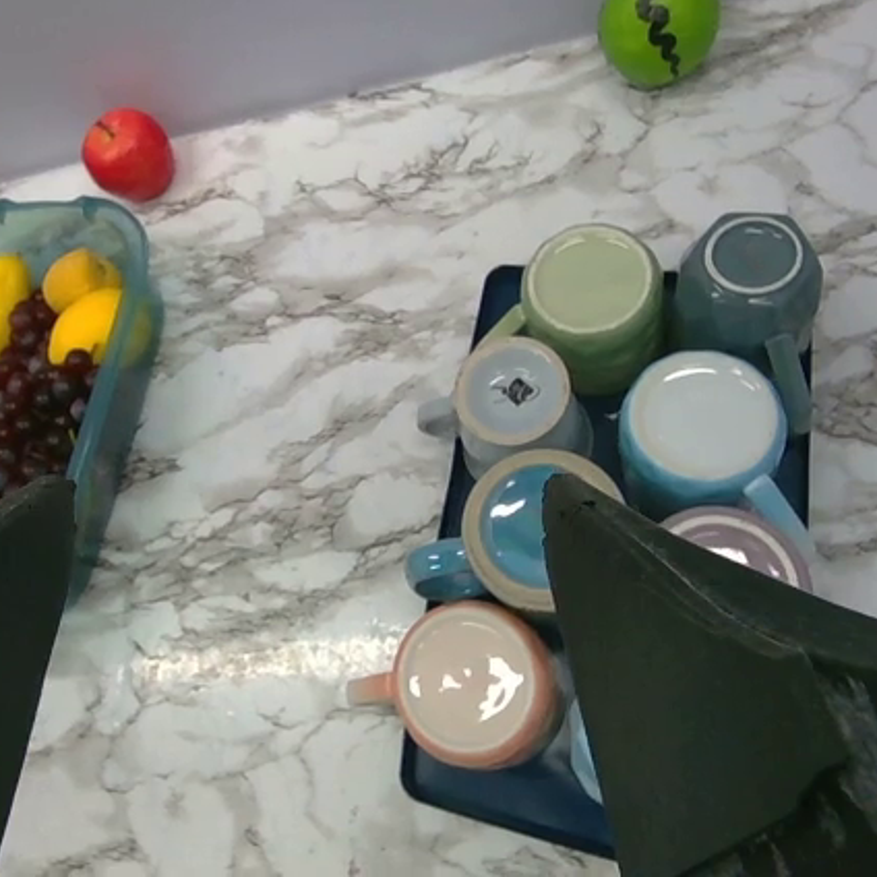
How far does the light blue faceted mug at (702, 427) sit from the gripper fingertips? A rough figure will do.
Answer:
34 cm
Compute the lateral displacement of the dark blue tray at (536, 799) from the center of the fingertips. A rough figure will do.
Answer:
Right: 12 cm
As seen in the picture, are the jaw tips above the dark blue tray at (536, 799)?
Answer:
Yes
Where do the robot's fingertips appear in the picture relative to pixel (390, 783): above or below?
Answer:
Above
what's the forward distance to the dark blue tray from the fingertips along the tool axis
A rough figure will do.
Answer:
4 cm
